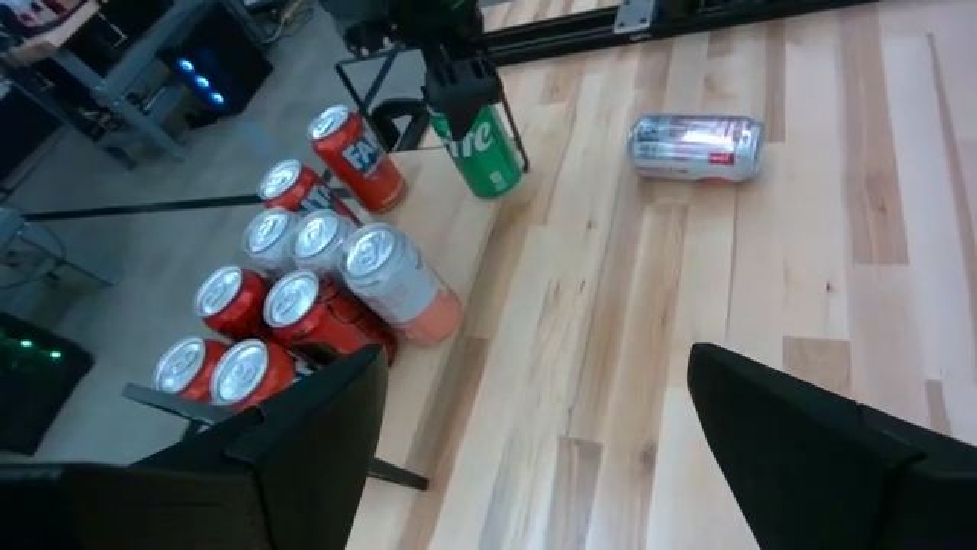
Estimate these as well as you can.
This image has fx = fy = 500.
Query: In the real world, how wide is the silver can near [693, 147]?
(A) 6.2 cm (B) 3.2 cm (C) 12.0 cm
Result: (A) 6.2 cm
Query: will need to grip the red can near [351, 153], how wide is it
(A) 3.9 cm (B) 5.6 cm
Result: (B) 5.6 cm
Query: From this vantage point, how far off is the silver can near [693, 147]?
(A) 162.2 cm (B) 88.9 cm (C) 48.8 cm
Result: (C) 48.8 cm
